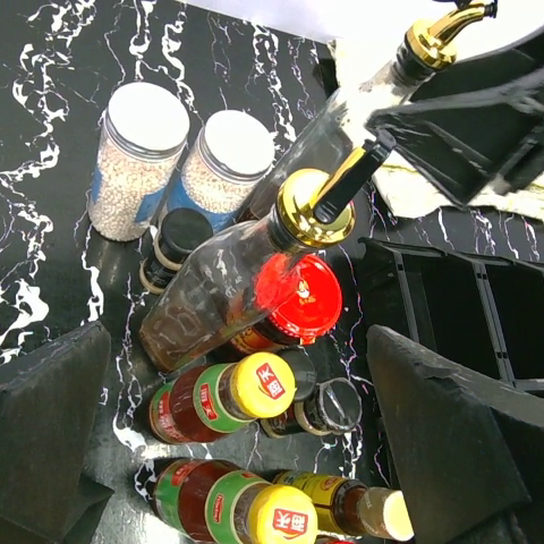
required lateral move for the red-lidded jar at (308,314)	Right
left or right from the jaws to the gold spout at (430,39)	Right
the gold spout at (430,39) camera range	264 millimetres
the red-lidded jar at (308,314) forward distance from tips along the approach axis	102 millimetres
